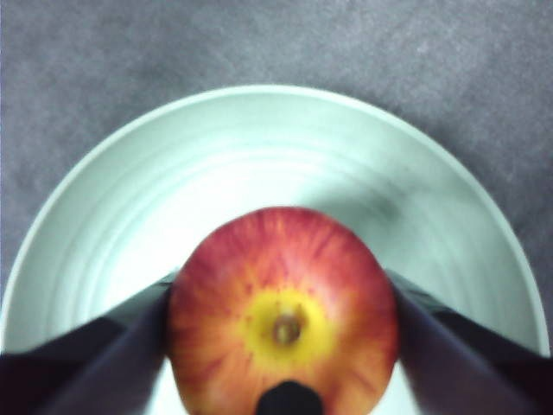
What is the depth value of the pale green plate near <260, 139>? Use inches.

6.2 inches

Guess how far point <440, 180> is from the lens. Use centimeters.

14.8 centimeters

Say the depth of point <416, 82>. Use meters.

0.166 meters

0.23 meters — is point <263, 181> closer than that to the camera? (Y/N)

Y

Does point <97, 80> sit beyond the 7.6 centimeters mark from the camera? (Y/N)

Y

